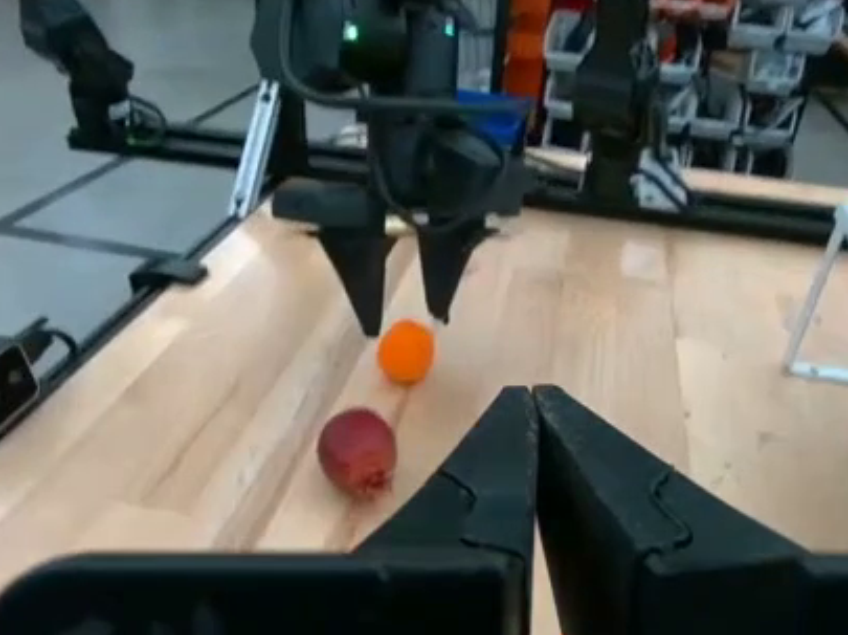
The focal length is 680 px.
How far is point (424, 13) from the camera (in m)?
0.392
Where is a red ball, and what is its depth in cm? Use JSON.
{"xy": [359, 447], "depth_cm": 37.3}
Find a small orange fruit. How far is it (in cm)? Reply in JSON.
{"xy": [405, 355], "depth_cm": 46.3}
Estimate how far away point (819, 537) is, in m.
0.380
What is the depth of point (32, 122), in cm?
324.0
